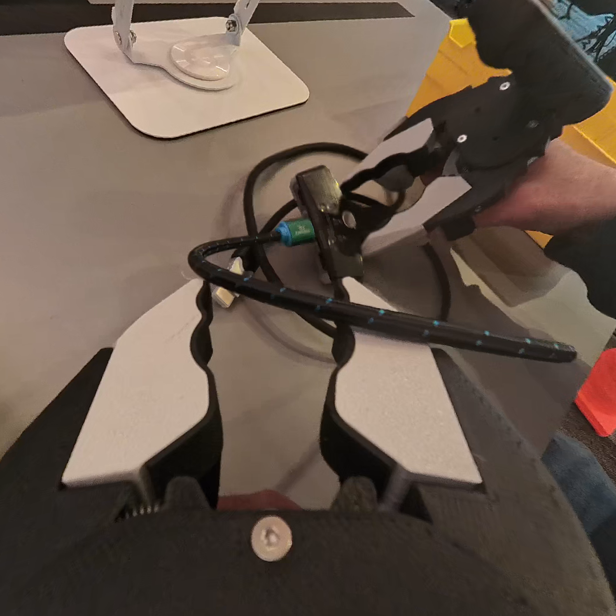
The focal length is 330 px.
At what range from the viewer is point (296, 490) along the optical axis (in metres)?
0.203

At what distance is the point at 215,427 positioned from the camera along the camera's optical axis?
73 millimetres

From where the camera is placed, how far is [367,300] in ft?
0.375

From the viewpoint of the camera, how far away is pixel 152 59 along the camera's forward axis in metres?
0.323

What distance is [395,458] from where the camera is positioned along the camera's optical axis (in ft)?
0.215

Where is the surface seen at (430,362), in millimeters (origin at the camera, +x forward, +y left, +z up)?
(89, -31, -14)

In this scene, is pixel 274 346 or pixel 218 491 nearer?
pixel 218 491

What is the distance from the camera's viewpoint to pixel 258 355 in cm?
23.3

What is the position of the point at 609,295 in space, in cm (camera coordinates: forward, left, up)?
(29.8, -24.1, 0.9)

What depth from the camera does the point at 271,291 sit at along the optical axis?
10.5cm

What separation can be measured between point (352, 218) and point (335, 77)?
11.15 inches

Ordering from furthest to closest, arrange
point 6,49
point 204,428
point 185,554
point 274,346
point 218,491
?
point 6,49
point 274,346
point 218,491
point 204,428
point 185,554

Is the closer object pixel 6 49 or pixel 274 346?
pixel 274 346

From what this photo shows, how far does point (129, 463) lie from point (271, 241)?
24.0 cm

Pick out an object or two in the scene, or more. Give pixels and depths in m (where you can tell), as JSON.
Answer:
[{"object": "braided cable", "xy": [391, 319]}, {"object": "grey table", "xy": [6, 212], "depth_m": 0.210}]

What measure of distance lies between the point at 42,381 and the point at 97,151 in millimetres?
193

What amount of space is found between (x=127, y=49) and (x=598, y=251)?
1.478 feet

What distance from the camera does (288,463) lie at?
0.683ft
